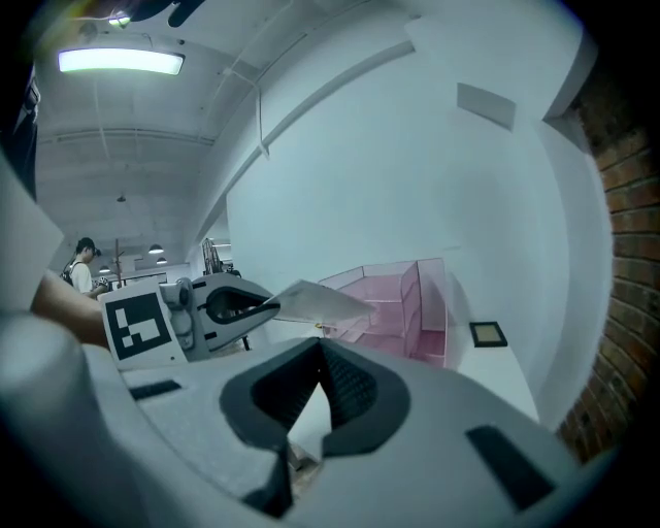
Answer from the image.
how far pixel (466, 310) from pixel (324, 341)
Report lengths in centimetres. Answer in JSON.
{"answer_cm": 64.3}
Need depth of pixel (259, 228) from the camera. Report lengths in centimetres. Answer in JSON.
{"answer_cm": 120.6}
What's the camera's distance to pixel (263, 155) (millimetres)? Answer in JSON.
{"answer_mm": 1072}
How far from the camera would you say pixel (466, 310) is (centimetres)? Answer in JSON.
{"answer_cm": 45.2}
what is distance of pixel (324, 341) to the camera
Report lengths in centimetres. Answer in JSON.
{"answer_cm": 9.7}
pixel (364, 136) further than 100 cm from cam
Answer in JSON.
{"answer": false}
